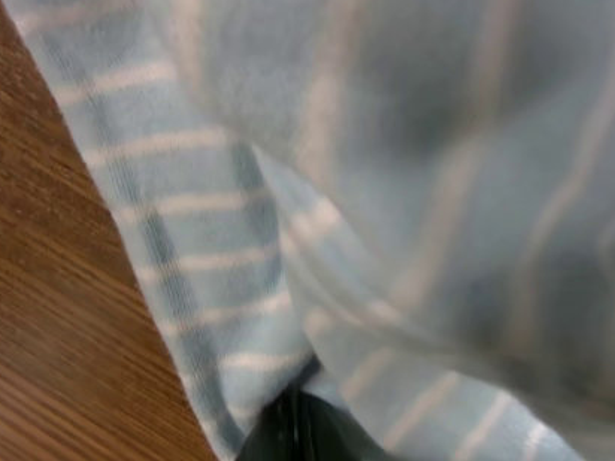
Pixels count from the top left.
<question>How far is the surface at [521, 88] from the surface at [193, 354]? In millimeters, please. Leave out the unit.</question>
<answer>75</answer>
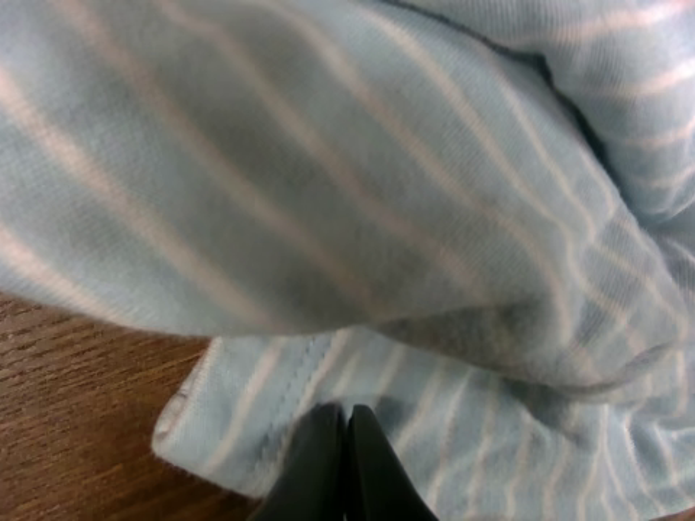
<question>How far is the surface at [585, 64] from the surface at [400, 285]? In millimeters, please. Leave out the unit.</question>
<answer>63</answer>
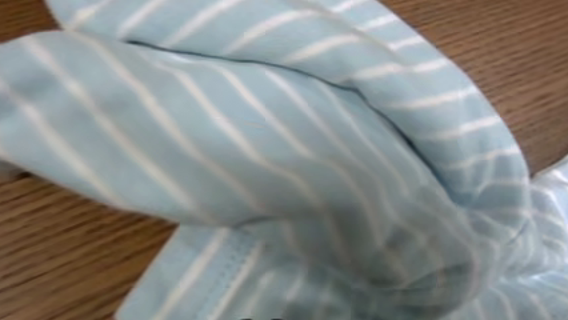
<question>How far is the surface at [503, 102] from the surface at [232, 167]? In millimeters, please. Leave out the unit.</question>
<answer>133</answer>
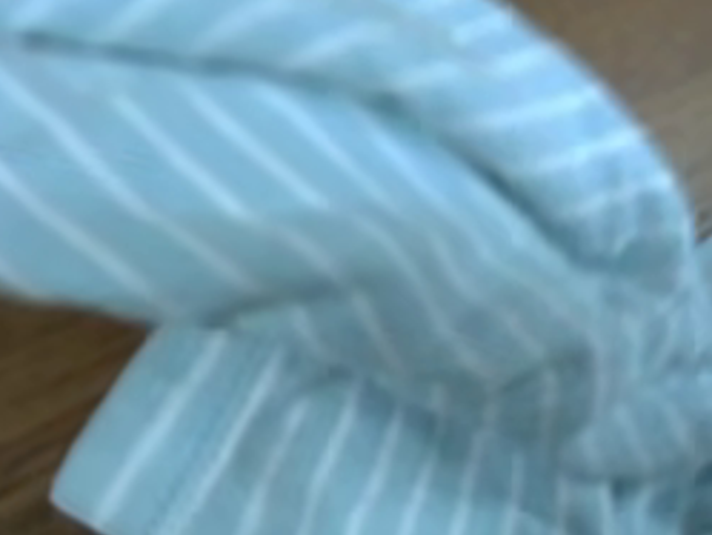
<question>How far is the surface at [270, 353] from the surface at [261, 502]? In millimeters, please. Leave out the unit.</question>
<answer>25</answer>
